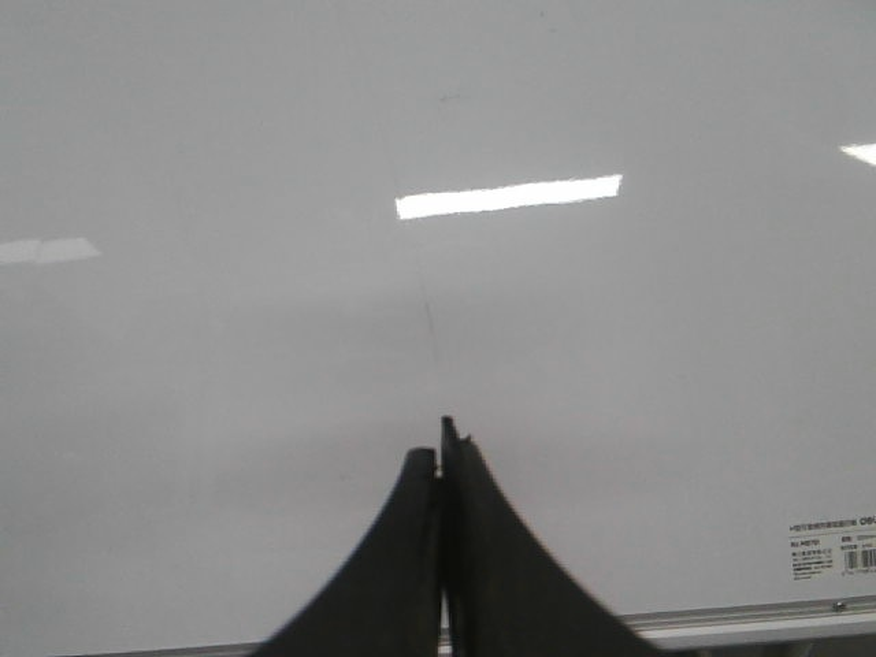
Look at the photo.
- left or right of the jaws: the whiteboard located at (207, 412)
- Left
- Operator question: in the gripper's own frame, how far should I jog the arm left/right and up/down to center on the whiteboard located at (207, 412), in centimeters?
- 11.3 cm left; 8.8 cm down
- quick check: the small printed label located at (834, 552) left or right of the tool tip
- Right
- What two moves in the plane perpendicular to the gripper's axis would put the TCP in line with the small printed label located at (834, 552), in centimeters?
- 18.8 cm right; 15.1 cm down
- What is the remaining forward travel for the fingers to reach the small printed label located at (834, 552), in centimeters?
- 16.9 cm
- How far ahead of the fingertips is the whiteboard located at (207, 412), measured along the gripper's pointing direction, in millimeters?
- 189 mm
